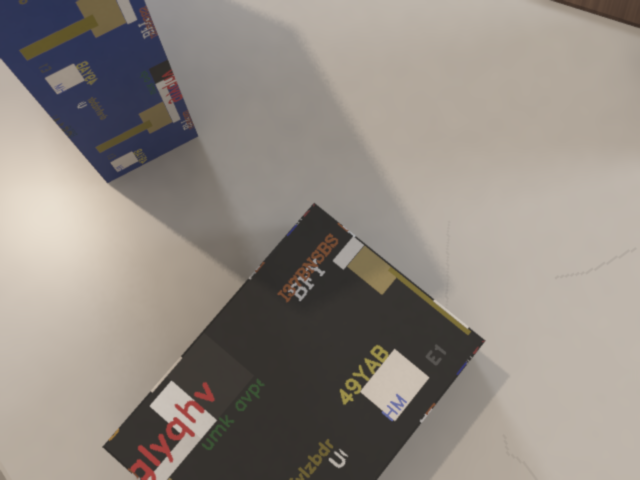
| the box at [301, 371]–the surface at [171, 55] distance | 12.0cm |
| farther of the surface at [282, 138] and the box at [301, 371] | the surface at [282, 138] |
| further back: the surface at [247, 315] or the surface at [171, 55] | the surface at [171, 55] |
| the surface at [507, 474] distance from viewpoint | 23.9cm |
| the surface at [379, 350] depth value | 22.1cm |
